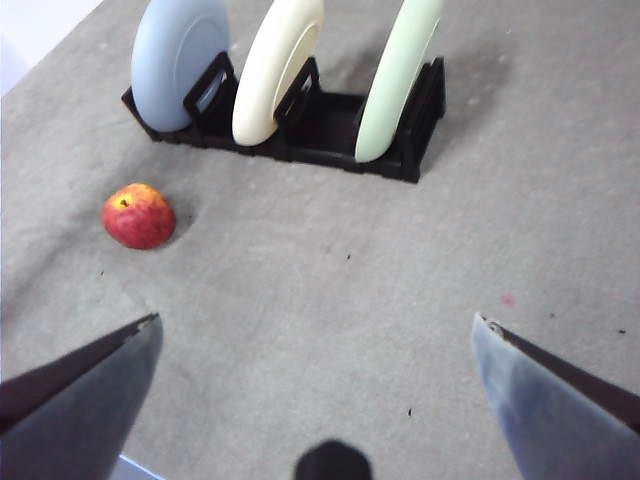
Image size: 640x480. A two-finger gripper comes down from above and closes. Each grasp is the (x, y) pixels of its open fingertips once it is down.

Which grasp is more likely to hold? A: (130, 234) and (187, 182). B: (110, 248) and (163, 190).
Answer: B

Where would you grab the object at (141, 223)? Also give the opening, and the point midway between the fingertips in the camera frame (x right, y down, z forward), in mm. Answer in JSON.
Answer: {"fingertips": [[109, 246], [171, 194]], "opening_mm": 90, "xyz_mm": [-217, -22, 526]}

